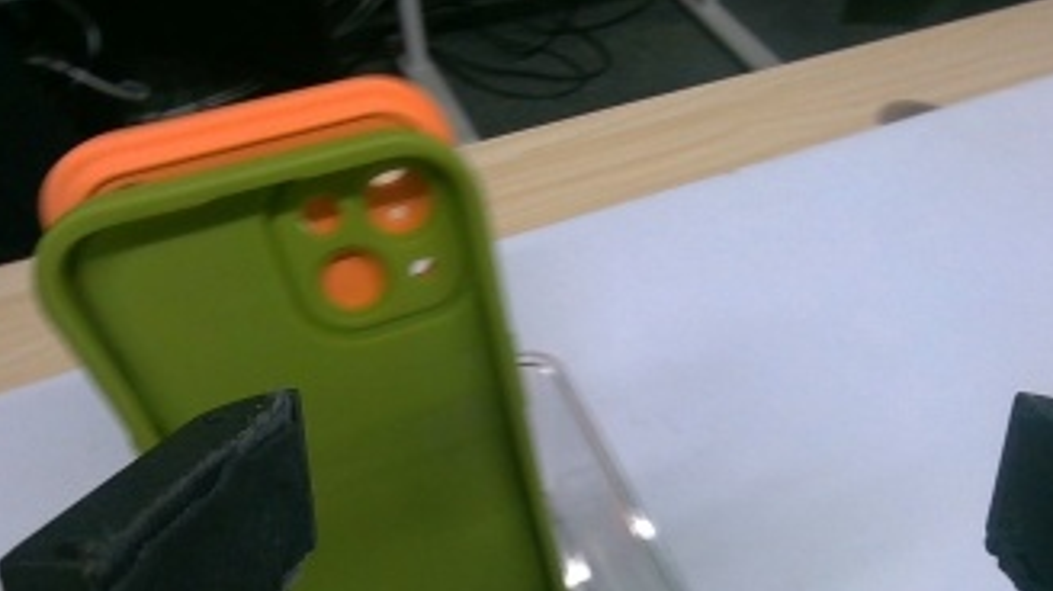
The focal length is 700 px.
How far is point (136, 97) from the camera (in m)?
1.241
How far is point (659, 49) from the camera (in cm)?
165.9
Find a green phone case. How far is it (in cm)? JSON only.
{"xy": [277, 271], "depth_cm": 13.3}
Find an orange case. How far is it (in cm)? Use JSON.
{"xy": [158, 152], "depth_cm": 12.0}
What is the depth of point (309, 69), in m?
1.339
